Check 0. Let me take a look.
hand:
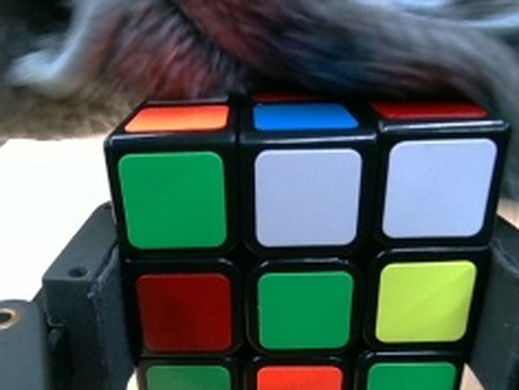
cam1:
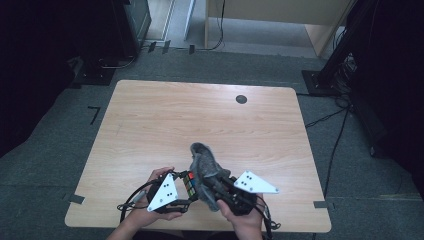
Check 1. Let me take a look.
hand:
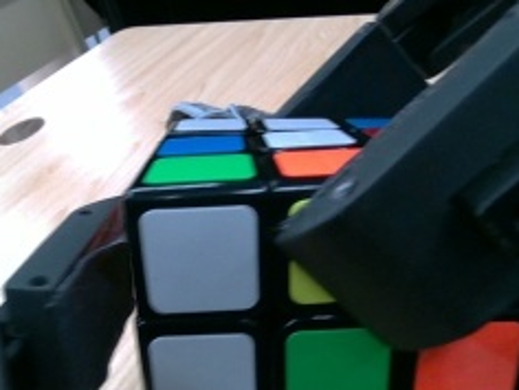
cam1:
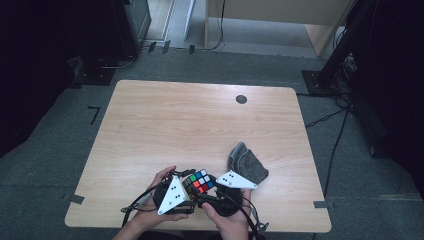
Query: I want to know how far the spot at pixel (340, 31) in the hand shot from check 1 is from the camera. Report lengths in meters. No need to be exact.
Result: about 0.46 m
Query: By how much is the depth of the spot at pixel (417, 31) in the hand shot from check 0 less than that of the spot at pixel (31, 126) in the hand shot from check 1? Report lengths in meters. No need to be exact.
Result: 0.39 m
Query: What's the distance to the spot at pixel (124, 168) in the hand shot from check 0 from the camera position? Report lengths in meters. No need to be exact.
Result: about 0.07 m
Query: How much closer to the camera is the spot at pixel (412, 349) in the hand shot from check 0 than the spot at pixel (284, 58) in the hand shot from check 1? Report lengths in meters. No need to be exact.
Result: 0.36 m
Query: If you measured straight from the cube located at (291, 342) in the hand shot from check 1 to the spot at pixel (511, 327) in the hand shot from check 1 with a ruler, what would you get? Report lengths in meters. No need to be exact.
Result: about 0.03 m
